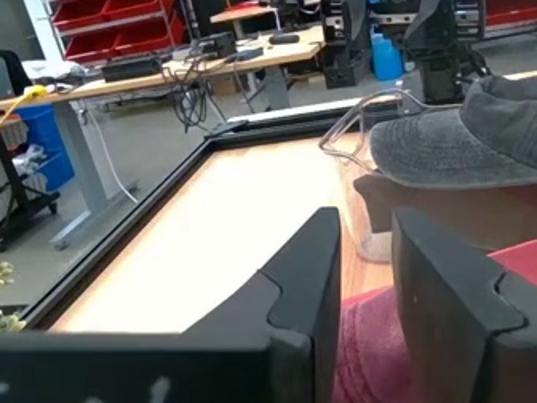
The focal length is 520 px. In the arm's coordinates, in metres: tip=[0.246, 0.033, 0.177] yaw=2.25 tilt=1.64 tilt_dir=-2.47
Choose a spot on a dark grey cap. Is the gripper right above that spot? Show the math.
Dark grey cap: at (499, 141)
Going straight down, the gripper lands: below the image
Offset right in the image ~ 0.104 m
Offset up in the image ~ 0.256 m
Image right, in the arm's axes = (cos(yaw), sin(yaw)) = (cos(2.25), sin(2.25)) = (-0.628, 0.778)
Image up, in the arm's axes = (-sin(yaw), cos(yaw)) = (-0.778, -0.628)
Move = offset right * image right + offset up * image up = 0.104 * (-0.628, 0.778) + 0.256 * (-0.778, -0.628) = (-0.264, -0.080) m
Target = tip + move = (0.246, 0.033) + (-0.264, -0.080) = (-0.018, -0.047) m
Distance to move = sqrt((-0.264)**2 + (-0.080)**2) = 0.276 m
Lined up (within 0.02 m)? 0.276 >= 0.02, so no
